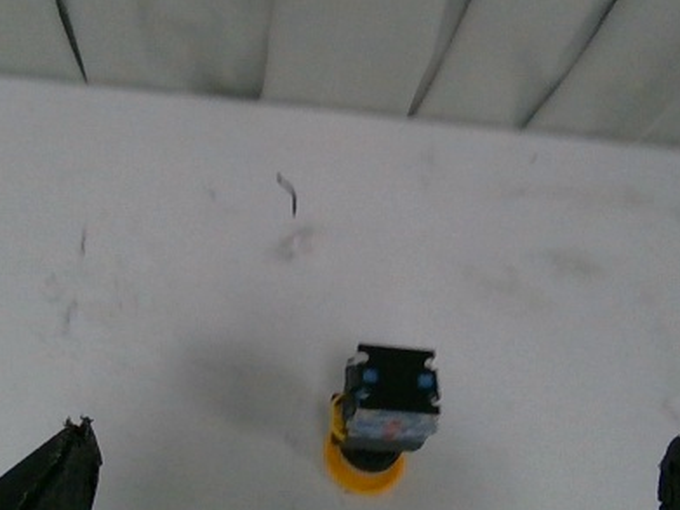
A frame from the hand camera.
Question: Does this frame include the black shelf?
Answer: no

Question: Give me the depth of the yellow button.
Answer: about 0.261 m

